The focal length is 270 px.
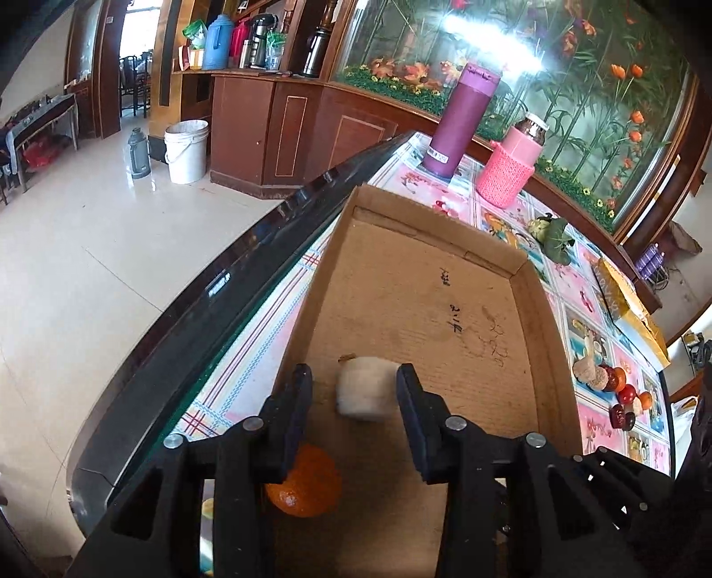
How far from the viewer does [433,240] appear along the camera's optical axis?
26.7 cm

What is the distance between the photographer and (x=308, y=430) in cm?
13.3

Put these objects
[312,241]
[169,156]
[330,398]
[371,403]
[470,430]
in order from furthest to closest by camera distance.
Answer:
[169,156]
[312,241]
[330,398]
[371,403]
[470,430]

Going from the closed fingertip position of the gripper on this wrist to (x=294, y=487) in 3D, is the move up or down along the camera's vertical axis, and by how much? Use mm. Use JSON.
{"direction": "down", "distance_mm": 39}

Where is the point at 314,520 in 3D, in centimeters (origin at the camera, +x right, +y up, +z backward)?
(-2.0, -11.1, -10.2)

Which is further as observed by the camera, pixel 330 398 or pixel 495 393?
pixel 495 393

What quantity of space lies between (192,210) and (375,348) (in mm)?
1536

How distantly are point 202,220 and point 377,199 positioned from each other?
1.344m

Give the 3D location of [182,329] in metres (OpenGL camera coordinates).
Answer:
(-0.108, -0.019, -0.146)

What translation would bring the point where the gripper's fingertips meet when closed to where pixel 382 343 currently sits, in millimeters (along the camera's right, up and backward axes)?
(19, 5, -50)

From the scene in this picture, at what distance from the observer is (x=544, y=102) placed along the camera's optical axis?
0.799m

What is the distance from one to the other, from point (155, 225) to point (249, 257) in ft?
4.659

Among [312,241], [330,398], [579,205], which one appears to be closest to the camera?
[330,398]

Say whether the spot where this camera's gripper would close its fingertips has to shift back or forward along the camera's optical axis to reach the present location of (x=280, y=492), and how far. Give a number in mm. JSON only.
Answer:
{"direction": "back", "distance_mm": 45}

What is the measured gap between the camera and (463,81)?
30.4 centimetres

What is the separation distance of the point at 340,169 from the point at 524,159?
0.305 metres

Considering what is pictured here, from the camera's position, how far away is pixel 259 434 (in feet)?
0.236

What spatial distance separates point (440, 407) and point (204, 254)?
1291mm

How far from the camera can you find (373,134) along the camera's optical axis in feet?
3.804

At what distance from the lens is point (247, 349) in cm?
15.5

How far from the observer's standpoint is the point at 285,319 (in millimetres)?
176

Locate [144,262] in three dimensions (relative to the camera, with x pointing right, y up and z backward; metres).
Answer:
(-0.987, 0.174, -1.001)

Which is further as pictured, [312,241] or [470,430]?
[312,241]

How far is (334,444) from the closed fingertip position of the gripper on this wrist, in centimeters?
4.4

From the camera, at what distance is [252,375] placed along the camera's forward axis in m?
0.146

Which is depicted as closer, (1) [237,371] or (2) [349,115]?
(1) [237,371]
